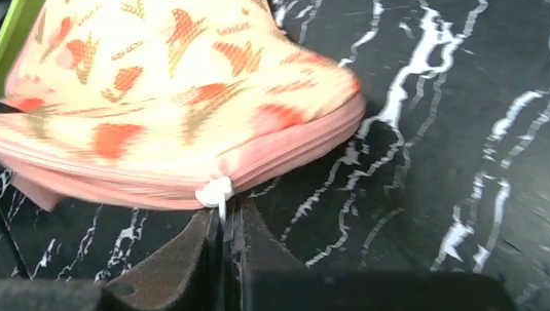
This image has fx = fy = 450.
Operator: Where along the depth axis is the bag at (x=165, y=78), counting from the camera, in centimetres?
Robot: 25.4
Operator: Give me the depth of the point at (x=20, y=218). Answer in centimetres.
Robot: 41.1
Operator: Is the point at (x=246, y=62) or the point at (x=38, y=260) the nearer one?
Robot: point at (x=246, y=62)
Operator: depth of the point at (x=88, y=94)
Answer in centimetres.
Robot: 25.5
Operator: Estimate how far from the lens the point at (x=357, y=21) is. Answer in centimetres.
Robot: 25.4
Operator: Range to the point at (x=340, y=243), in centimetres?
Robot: 22.7
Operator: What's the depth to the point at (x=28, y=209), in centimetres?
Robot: 40.7
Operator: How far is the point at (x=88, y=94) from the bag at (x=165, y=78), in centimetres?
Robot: 4.6
